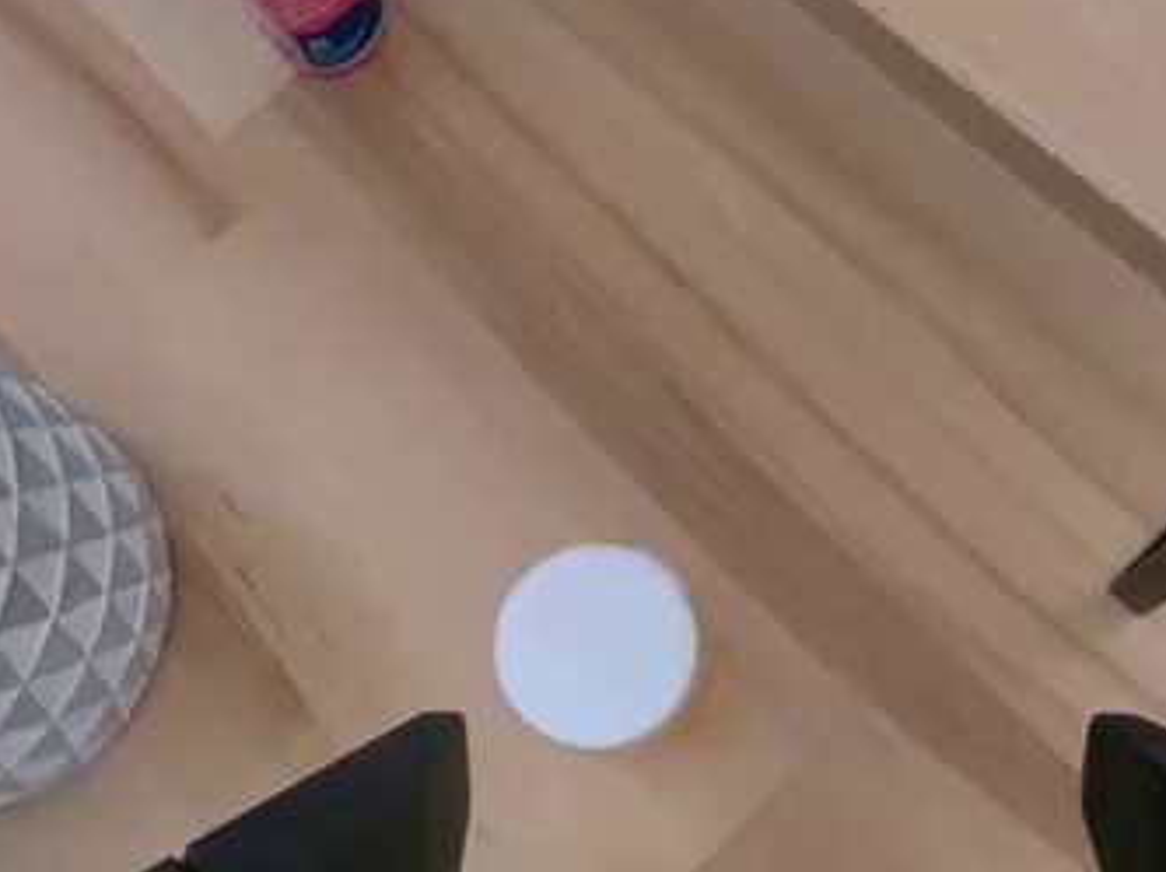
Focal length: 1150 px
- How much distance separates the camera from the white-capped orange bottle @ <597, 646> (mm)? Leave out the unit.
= 248
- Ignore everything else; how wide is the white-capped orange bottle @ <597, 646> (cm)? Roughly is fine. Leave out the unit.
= 4
